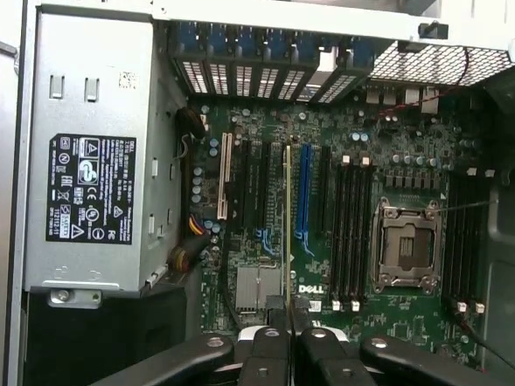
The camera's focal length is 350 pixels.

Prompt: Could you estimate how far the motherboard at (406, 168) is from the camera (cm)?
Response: Maybe 36.4 centimeters.

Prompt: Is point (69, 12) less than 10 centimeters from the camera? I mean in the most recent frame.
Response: No.

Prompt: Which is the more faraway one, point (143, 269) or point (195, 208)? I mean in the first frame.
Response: Point (195, 208), by depth.

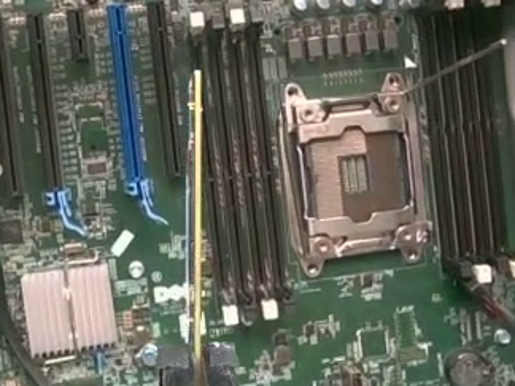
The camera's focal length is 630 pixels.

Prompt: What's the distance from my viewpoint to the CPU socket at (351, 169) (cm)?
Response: Looks like 34.4 centimeters.

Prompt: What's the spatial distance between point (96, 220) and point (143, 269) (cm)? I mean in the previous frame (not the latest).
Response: roughly 4.3 centimeters

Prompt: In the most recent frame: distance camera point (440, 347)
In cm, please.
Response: Approximately 36.6 centimeters.

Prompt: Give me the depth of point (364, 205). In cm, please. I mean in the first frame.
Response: I'd say 36.0 centimeters.

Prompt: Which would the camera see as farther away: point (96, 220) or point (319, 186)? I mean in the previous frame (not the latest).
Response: Point (319, 186).

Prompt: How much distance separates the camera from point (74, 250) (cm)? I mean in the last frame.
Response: Depth: 31.1 centimeters.

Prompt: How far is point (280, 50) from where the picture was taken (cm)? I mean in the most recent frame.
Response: About 33.3 centimeters.

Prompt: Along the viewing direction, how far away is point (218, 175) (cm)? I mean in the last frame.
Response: I'd estimate 32.8 centimeters.

